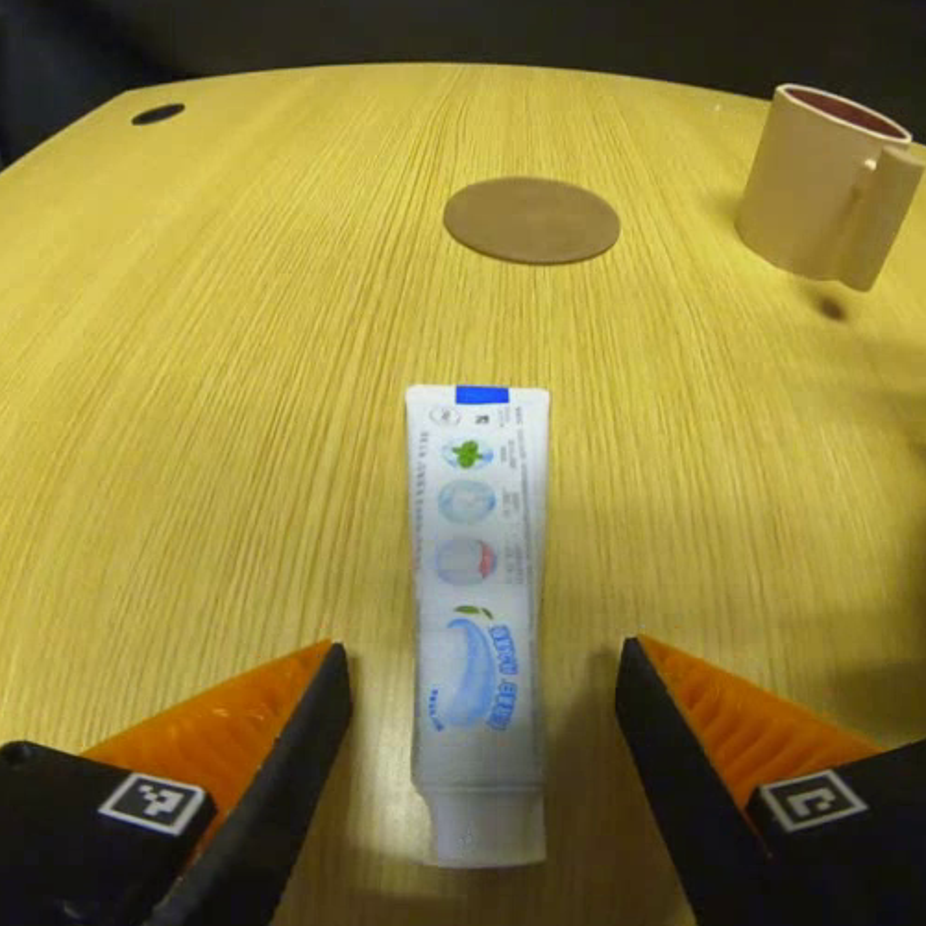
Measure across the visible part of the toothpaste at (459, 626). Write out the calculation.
Real size ≈ 2.9 cm
Edge pixels: (416, 626), (538, 626)
Size in pixels = 538 - 416 = 122 px
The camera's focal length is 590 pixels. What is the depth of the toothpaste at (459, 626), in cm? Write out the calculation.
Distance from the camera = focal length · real size / size in pixels = 590 · 2.9 / 122 = 14.0 cm
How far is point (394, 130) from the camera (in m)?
0.356
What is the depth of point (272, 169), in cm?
31.6
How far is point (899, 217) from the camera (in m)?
0.196
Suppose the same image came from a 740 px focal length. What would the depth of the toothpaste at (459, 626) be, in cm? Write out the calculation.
Distance from the camera = focal length · real size / size in pixels = 740 · 2.9 / 122 = 17.6 cm
